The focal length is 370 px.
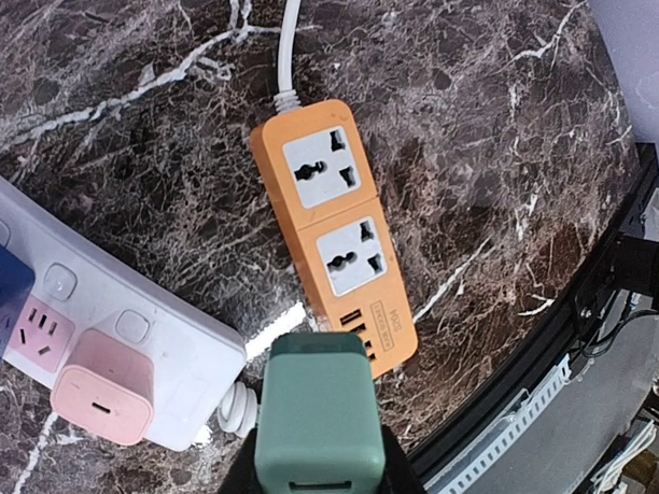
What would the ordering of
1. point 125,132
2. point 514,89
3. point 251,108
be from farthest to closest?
point 514,89 > point 251,108 > point 125,132

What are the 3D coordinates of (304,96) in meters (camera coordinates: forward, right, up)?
(0.200, -0.014, 0.086)

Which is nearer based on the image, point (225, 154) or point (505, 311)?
point (225, 154)

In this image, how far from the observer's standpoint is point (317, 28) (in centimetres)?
19.5

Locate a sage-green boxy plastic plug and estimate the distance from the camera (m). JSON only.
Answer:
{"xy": [319, 409], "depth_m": 0.073}

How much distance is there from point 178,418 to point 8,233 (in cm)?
12.9

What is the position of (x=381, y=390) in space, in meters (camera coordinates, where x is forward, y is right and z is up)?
(0.257, 0.039, -0.105)

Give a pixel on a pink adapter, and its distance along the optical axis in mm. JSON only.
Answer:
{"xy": [101, 385], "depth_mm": 117}

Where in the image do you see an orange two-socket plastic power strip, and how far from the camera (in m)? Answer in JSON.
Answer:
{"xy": [333, 235], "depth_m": 0.187}

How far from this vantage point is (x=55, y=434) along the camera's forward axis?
172 mm

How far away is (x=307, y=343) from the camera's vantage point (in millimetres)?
94

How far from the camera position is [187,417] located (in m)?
0.175

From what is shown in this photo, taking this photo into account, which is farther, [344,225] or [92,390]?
[344,225]

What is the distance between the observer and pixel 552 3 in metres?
0.269

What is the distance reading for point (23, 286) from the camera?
0.404ft

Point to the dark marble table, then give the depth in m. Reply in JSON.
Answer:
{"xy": [496, 129], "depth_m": 0.258}

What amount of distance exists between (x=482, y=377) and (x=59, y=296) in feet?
1.053

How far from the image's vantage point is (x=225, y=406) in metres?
0.187

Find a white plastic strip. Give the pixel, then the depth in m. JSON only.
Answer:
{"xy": [163, 339], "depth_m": 0.163}

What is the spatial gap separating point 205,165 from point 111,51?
0.281ft

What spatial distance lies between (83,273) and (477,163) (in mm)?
260

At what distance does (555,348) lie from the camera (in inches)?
13.37
